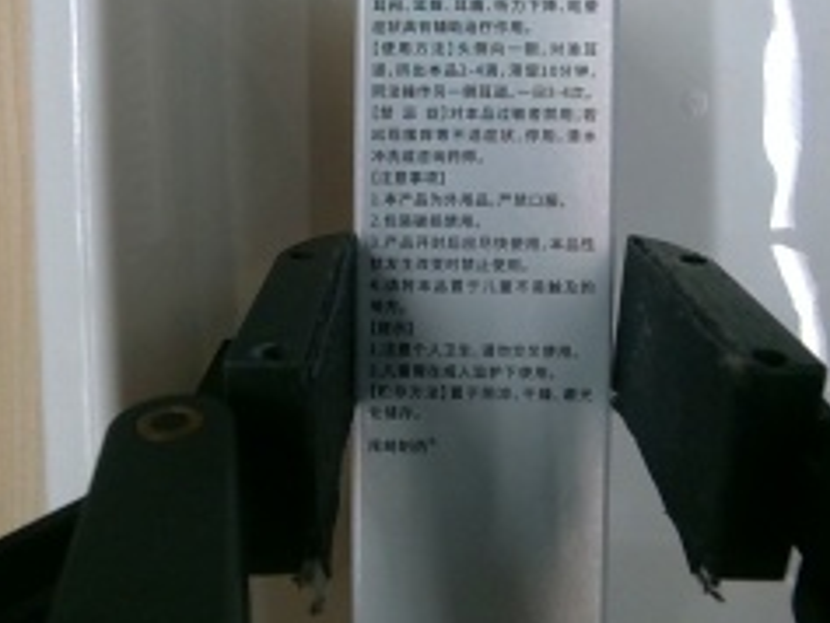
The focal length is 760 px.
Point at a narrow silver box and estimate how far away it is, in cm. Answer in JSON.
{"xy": [485, 169], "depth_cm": 9.4}
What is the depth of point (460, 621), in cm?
9.3
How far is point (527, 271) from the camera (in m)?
0.09
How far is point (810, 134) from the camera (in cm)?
18.5
